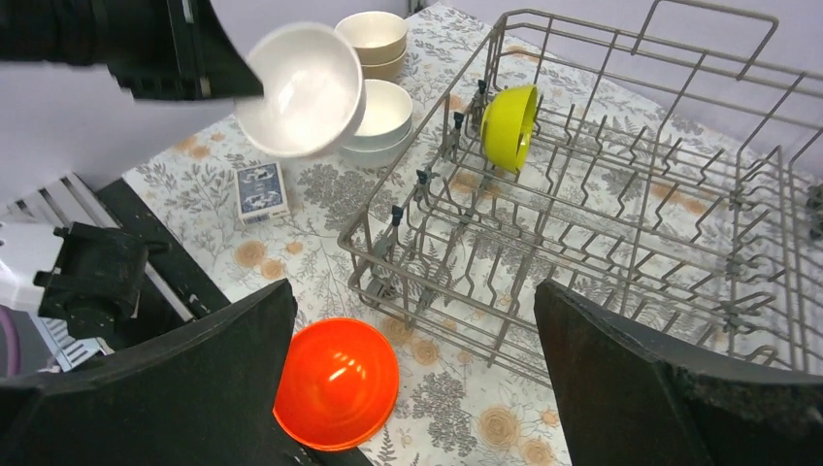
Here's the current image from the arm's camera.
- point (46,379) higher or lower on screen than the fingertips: lower
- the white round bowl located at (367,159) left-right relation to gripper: left
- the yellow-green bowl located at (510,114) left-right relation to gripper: right
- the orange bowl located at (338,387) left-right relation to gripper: left
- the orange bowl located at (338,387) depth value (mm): 390
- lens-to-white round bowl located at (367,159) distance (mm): 570
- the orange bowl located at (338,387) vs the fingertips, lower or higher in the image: lower
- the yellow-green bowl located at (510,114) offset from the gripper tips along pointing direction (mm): 339
